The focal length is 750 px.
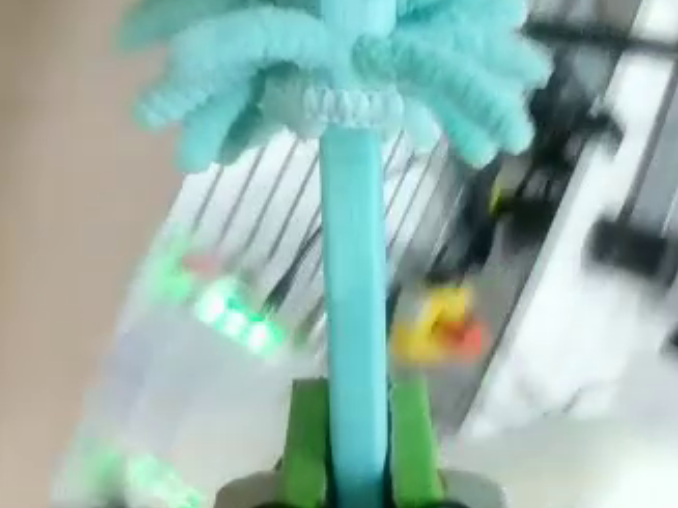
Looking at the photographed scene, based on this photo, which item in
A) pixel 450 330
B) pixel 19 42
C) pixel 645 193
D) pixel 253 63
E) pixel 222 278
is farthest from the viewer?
pixel 645 193

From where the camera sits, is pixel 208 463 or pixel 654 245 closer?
pixel 208 463

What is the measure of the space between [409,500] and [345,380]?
22 mm

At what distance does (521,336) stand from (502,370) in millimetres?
42

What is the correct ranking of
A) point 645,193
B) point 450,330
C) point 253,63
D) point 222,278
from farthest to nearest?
point 645,193
point 450,330
point 222,278
point 253,63

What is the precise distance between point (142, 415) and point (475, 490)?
443 millimetres

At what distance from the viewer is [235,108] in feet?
0.370

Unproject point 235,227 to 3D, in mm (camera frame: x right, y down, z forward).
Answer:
(-84, -22, 609)

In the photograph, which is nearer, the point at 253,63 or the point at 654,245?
the point at 253,63

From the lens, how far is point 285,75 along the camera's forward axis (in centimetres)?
11.0

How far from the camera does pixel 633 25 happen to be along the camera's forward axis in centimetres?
81.7

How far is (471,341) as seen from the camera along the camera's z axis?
2.455ft

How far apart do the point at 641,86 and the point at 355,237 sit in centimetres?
84.7

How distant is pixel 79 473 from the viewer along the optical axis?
559 mm

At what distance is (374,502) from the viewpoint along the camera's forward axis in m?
0.121

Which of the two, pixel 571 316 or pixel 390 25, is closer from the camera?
pixel 390 25

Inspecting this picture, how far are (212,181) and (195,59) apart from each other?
48.7 centimetres

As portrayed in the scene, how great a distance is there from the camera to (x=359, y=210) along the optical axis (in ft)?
0.372

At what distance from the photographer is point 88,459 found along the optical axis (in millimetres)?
554

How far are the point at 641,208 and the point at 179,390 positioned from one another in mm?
669

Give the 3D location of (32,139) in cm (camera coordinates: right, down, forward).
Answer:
(-13.4, -4.9, 30.8)

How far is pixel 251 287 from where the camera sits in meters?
0.605

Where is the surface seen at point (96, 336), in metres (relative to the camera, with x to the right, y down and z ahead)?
(-0.122, 0.042, 0.366)
